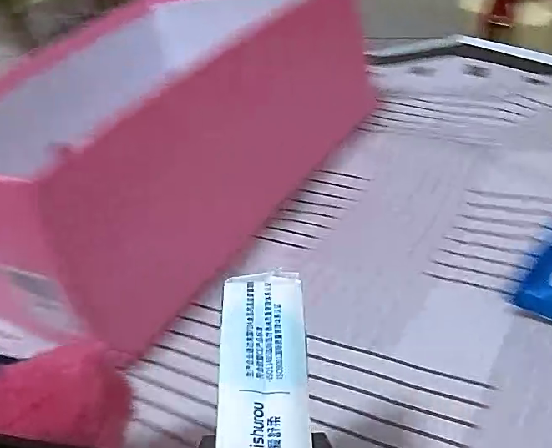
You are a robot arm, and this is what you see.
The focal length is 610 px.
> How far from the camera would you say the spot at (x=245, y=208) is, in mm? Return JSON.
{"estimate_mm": 350}
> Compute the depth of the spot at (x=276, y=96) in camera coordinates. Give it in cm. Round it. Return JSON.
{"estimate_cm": 36}
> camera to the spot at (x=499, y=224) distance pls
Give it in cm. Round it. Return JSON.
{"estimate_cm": 33}
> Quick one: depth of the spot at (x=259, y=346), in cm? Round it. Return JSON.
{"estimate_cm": 14}
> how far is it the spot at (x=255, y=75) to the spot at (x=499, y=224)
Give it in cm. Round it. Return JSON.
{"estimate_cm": 16}
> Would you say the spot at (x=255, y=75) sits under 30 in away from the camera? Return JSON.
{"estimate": true}
